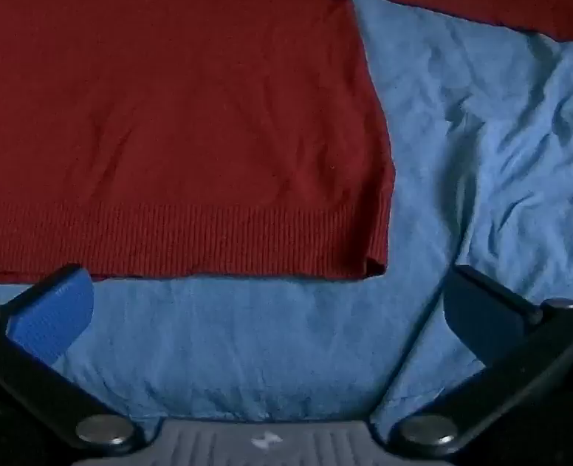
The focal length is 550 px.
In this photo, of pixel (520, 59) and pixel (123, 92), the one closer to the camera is pixel (123, 92).
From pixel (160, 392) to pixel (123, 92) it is 235 millimeters.
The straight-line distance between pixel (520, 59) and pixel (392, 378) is 340 millimeters.
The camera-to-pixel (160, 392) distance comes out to 289 millimeters.
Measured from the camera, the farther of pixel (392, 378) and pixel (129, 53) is pixel (129, 53).
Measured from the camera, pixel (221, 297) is 323 millimeters away.
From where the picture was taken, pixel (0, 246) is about 313 millimeters away.
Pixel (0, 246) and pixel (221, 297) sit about 144 millimeters from each other.
